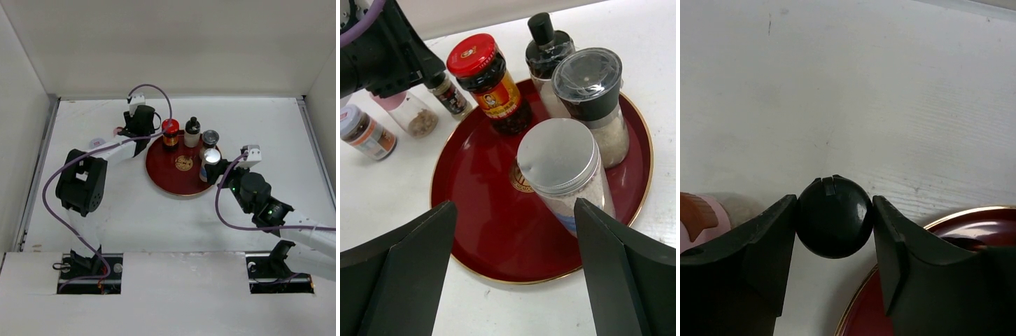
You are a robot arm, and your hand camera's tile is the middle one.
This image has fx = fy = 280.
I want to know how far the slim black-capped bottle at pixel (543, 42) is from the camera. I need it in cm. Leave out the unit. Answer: 29.8
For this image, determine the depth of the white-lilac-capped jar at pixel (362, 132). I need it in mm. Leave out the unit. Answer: 482
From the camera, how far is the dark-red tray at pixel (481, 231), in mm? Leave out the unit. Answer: 363
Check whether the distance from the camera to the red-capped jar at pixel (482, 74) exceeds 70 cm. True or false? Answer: false
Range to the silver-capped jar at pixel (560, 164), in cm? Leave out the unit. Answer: 18.7
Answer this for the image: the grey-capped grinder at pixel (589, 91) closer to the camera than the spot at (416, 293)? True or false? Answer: false
